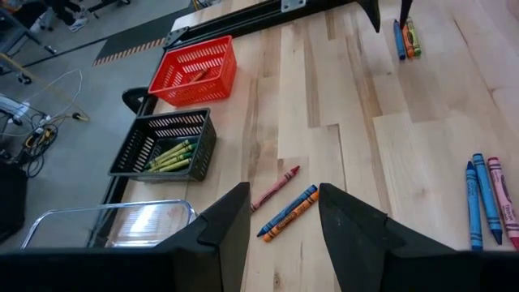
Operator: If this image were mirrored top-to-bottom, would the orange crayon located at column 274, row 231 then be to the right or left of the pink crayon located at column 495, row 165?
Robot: Left.
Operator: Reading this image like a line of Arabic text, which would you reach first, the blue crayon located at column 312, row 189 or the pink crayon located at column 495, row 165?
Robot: The pink crayon.
